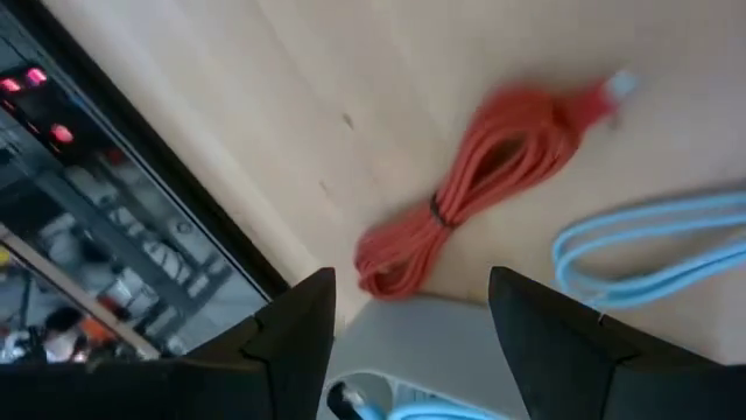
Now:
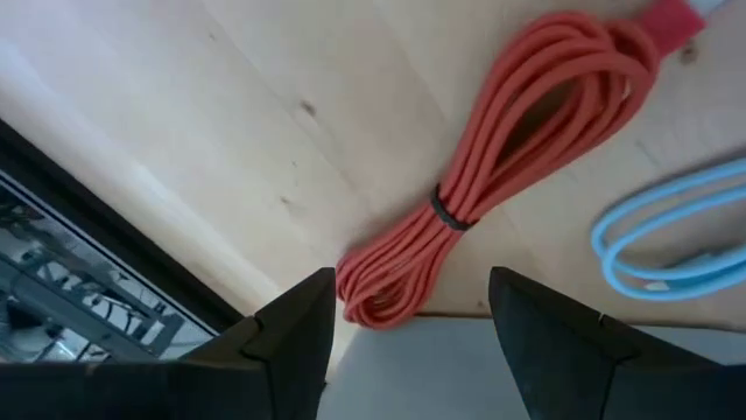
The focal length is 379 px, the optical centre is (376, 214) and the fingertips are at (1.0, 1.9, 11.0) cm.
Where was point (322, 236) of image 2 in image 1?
[348, 216]
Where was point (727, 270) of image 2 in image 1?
[654, 285]
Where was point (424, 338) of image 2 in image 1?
[420, 313]
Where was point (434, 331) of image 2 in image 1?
[428, 308]
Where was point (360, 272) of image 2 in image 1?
[373, 250]
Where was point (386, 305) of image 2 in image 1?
[391, 282]
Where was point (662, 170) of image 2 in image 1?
[605, 203]
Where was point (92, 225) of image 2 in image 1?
[168, 175]
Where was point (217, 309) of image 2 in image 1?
[258, 266]
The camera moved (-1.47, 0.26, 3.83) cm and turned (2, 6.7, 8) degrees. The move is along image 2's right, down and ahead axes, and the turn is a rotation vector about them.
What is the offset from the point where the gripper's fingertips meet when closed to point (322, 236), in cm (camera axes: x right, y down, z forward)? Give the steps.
In image 1: (348, 216)
Lens distortion: small, but the shift is too small to rely on once the turn is undone
Depth by eye ≈ 17.1 cm
Right of the camera = (x - centre x) · depth / focal length = (322 - 376) · 17.1 / 379 = -2.4 cm
Down from the camera = (y - centre y) · depth / focal length = (236 - 214) · 17.1 / 379 = 1.0 cm
From the fingertips = (right, down, depth) - fingertips = (-2.4, 1.0, 17.1) - (1.0, 1.9, 11.0) = (-3.4, -0.9, 6.1) cm
If I closed now, would that point be between the fingertips? no
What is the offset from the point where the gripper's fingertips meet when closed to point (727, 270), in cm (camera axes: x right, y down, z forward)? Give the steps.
In image 1: (654, 285)
Lens distortion: small
Without the rotation = (654, 285) rotated by (-2, -6.7, -8) degrees = (600, 259)
Disparity in x = 600 - 727 = -127 px
Pixels from centre = 600 - 376 = 224 px
Depth = (focal length · move right - pixels from centre · move ahead) / disparity = (379 · (-1.47) - 224 · 3.83) / (-127) = (-557.13 - 857.92) / (-127) = -1415.05 / (-127) = 11.1 cm
Right of the camera = (x - centre x) · depth / focal length = (727 - 376) · 11.1 / 379 = 10.3 cm
Down from the camera = (y - centre y) · depth / focal length = (270 - 214) · 11.1 / 379 = 1.6 cm
From the fingertips = (right, down, depth) - fingertips = (10.3, 1.6, 11.1) - (1.0, 1.9, 11.0) = (9.3, -0.3, 0.1) cm
If I closed now, would that point be between the fingertips? no
